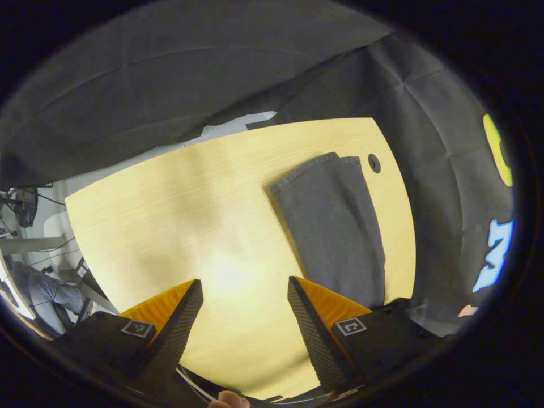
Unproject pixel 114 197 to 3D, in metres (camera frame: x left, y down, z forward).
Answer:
(0.243, -0.013, 0.205)

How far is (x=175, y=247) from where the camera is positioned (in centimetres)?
23.9

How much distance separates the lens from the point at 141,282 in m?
0.208

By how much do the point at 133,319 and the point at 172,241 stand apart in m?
0.199

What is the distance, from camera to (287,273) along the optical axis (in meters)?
0.305

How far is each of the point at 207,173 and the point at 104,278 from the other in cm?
27.8

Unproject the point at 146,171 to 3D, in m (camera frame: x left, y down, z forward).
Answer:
(0.193, -0.059, 0.229)

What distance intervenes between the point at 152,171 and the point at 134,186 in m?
0.040

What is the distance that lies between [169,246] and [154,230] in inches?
1.42

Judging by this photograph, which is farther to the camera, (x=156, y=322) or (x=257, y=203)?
(x=257, y=203)

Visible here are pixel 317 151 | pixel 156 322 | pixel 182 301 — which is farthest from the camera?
pixel 317 151

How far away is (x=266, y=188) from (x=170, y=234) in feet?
0.584

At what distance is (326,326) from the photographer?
6.8cm

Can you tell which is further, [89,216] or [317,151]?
[317,151]

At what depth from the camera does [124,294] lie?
19.1 centimetres

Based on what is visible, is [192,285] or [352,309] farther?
[192,285]

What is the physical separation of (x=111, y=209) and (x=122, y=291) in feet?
0.530

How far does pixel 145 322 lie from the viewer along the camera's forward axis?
0.057 meters

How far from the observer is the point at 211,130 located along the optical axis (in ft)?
3.577

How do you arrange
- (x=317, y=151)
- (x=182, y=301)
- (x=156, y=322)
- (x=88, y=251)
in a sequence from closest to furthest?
(x=156, y=322)
(x=182, y=301)
(x=88, y=251)
(x=317, y=151)

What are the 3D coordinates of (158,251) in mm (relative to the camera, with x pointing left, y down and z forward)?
(169, 84, 228)

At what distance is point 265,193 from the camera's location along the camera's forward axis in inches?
11.90

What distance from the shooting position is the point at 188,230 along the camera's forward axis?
0.250m
